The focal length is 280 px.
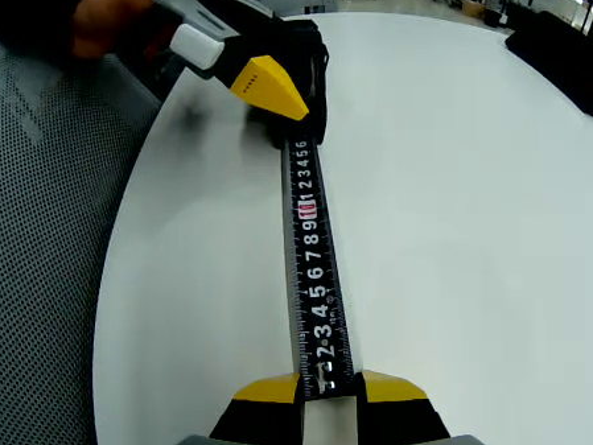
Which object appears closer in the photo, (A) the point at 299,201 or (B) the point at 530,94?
(A) the point at 299,201

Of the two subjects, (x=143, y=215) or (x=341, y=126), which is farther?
(x=341, y=126)

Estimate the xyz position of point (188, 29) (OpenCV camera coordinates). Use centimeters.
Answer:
(-6.8, -11.7, 13.1)

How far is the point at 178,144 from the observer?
0.232 meters

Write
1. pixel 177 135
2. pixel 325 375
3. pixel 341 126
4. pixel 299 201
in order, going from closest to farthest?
1. pixel 325 375
2. pixel 299 201
3. pixel 341 126
4. pixel 177 135

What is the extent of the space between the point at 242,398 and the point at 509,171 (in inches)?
9.34

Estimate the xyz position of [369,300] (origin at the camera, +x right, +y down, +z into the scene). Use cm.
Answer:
(3.7, 4.0, 13.8)

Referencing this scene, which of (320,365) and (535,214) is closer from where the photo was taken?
(320,365)

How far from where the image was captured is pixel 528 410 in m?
0.086

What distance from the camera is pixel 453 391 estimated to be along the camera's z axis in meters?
0.105

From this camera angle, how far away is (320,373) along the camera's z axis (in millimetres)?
109

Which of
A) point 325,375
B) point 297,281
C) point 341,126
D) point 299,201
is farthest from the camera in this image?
point 341,126

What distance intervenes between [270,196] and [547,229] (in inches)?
8.07

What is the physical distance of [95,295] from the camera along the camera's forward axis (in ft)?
0.593

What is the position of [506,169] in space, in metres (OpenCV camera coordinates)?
(0.168, -0.047, 0.178)

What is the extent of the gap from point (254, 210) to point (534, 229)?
7.77 inches

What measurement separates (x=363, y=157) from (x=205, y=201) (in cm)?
11.6

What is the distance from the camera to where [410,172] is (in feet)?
0.601

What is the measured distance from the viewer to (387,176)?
0.599ft

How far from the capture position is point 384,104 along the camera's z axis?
231mm

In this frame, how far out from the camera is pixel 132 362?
13.1 centimetres

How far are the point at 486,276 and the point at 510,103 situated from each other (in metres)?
0.239

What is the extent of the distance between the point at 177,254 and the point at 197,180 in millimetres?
62
